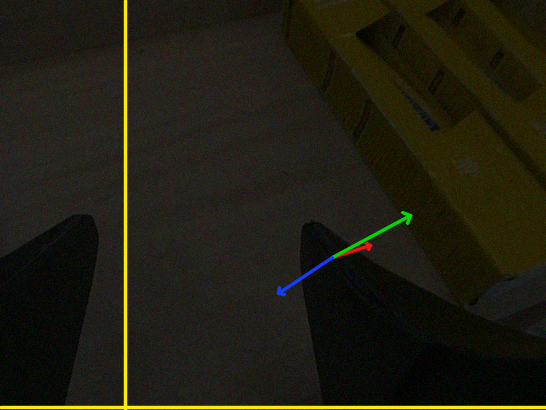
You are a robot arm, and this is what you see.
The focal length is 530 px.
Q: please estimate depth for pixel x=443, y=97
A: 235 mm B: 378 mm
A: A
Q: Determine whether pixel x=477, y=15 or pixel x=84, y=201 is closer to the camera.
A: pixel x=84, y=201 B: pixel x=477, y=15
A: A
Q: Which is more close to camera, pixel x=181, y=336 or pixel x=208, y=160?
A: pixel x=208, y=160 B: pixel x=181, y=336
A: B
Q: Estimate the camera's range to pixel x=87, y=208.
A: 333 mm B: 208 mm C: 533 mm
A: B
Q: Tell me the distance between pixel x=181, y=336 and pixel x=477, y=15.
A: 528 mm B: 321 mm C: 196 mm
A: C
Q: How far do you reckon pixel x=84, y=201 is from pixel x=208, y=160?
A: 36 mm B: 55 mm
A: B
